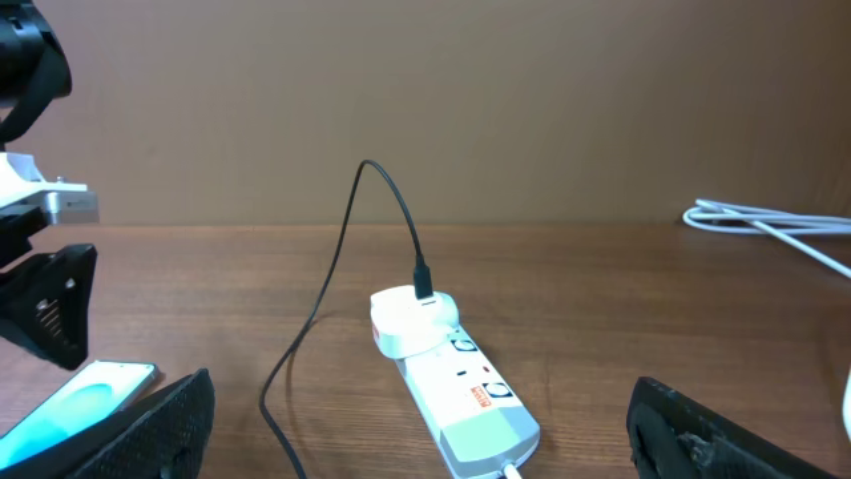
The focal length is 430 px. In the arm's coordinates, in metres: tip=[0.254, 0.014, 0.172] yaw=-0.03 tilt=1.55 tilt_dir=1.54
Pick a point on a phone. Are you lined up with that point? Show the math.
Phone: at (111, 383)
Spot straight below the gripper: below the image
Gap right in the image ≈ -0.265 m
Gap up in the image ≈ 0.194 m
Image right, in the arm's axes = (cos(yaw), sin(yaw)) = (cos(-0.03), sin(-0.03)) = (1.000, -0.030)
Image up, in the arm's axes = (-sin(yaw), cos(yaw)) = (0.030, 1.000)
Move = gap right × image right + gap up × image up = -0.265 × (1.000, -0.030) + 0.194 × (0.030, 1.000) = (-0.259, 0.202) m
Goal = tip + move = (0.254, 0.014) + (-0.259, 0.202) = (-0.005, 0.216) m
Length of the move = √((-0.259)² + 0.202²) = 0.328 m
Lined up (within 0.02 m)? 0.328 ≥ 0.02, so no
